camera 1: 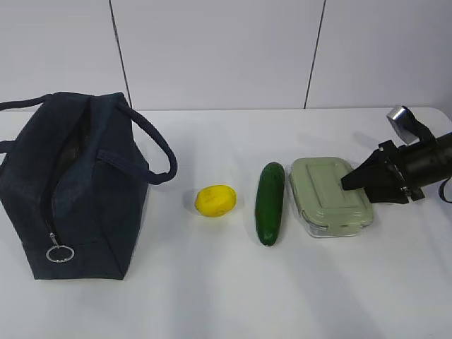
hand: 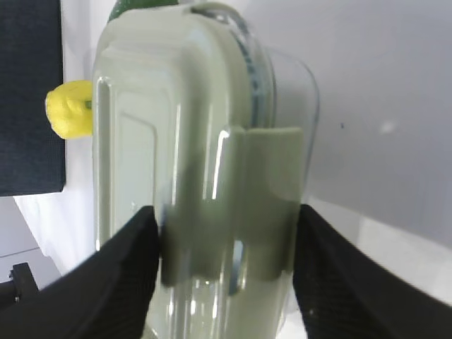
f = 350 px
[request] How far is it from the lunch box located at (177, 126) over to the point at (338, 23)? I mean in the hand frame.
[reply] approximately 7.0 cm
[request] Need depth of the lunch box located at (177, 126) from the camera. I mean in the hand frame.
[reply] approximately 10.0 cm
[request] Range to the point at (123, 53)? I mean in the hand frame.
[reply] approximately 12.4 cm
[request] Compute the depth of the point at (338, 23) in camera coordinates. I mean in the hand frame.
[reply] approximately 12.4 cm
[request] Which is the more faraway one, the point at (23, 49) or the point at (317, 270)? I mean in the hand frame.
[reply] the point at (23, 49)
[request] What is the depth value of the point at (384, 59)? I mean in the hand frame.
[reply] approximately 11.2 cm
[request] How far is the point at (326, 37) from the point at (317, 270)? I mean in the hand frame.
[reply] approximately 8.3 cm
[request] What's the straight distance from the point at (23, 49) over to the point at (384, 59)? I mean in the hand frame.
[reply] approximately 36.2 cm
